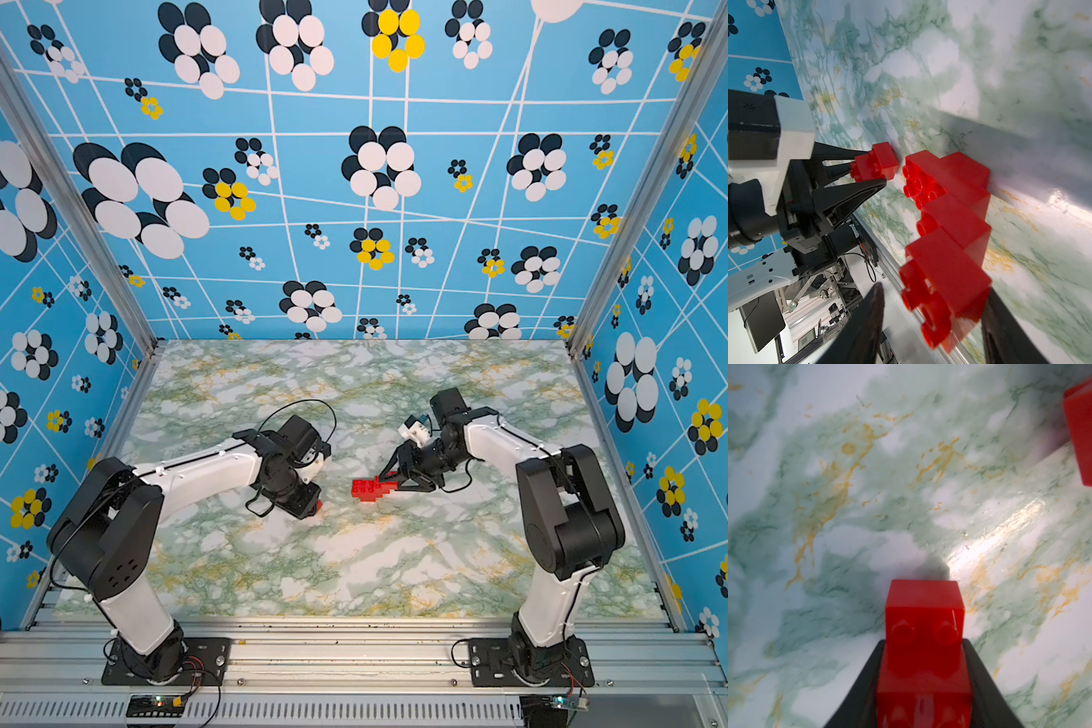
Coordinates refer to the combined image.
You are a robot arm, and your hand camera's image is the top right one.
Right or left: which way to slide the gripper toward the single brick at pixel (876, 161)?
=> left
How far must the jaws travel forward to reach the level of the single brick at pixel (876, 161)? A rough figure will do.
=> 15 centimeters
